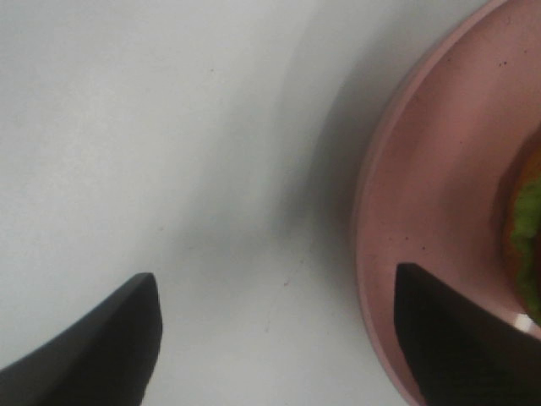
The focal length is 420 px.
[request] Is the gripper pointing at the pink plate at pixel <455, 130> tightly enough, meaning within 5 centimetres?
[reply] Nope
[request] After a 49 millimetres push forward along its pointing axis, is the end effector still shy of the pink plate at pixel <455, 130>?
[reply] Yep
